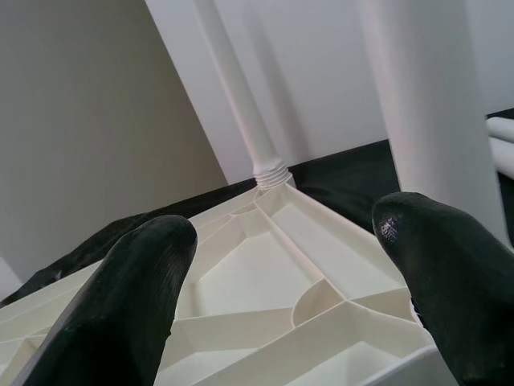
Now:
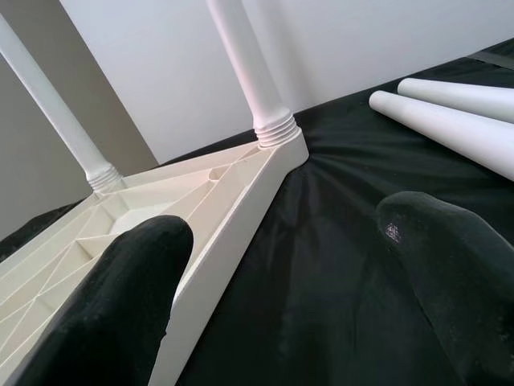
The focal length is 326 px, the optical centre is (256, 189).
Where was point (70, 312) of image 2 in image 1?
on the gripper
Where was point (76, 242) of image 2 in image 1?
hidden
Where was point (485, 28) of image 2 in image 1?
out of view
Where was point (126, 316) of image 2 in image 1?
on the gripper
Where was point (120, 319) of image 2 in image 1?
on the gripper
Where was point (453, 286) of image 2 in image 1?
on the gripper
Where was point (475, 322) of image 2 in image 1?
on the gripper
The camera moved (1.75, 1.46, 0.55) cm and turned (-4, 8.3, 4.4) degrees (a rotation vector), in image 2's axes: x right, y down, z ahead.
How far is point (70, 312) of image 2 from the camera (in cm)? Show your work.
Same point in image 1: it moves with the camera, so can't triangulate
Estimated depth ≈ 6.0 cm
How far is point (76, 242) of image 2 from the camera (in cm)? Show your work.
Same point in image 1: hidden, so can't triangulate
Estimated depth ≈ 35.5 cm
